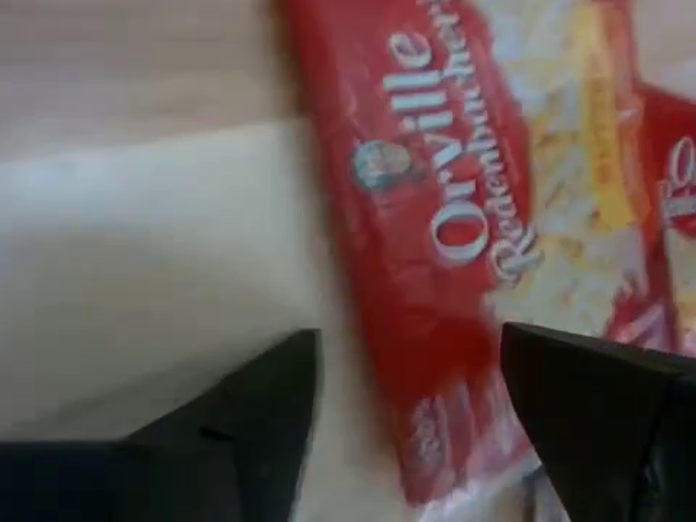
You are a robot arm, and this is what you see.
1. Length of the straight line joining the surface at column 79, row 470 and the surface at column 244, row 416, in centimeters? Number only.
3.0
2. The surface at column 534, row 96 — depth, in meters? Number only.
0.130
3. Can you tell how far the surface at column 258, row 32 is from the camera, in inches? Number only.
4.2
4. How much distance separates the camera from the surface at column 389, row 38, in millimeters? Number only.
110
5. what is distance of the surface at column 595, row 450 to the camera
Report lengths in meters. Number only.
0.065
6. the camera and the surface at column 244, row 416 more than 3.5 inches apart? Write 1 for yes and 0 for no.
0
